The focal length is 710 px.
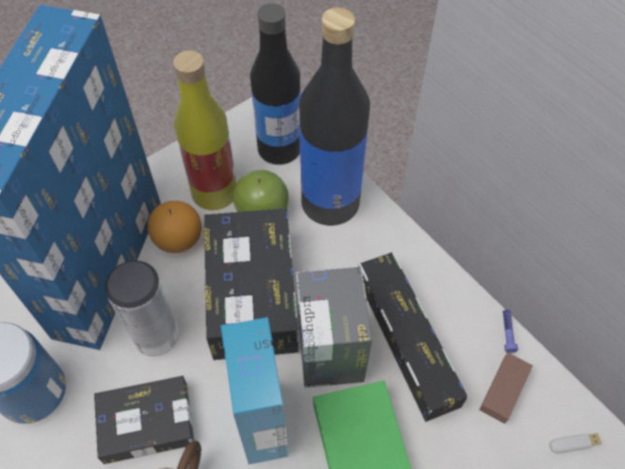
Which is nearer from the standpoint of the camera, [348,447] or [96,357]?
[348,447]

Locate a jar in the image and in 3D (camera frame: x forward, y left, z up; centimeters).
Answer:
(12, 372), at (67.6, 28.5, -13.1)

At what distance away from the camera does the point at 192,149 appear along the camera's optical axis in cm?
80.0

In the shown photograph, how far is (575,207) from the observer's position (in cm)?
117.9

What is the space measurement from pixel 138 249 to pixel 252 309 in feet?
0.615

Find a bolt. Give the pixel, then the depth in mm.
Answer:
(509, 332), 805 mm

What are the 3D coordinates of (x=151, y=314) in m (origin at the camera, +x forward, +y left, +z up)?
(0.717, 0.163, -0.081)

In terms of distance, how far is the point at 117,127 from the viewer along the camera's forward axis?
2.403 ft

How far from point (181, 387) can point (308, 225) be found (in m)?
0.259

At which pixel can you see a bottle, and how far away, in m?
(203, 136), 0.783 m

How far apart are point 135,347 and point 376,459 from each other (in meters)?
0.295

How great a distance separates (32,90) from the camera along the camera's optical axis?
1.963 feet

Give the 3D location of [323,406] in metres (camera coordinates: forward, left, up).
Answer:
(0.743, -0.011, -0.180)

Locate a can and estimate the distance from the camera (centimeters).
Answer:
(142,307), 69.7 centimeters

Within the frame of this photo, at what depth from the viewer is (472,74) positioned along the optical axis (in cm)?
120.4

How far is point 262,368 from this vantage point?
0.612 meters

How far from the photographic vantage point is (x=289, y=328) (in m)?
0.751

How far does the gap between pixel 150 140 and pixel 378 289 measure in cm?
126.8

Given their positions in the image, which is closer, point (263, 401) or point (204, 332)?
point (263, 401)

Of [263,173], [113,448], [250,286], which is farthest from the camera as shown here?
[263,173]

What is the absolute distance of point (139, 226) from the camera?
0.851 m
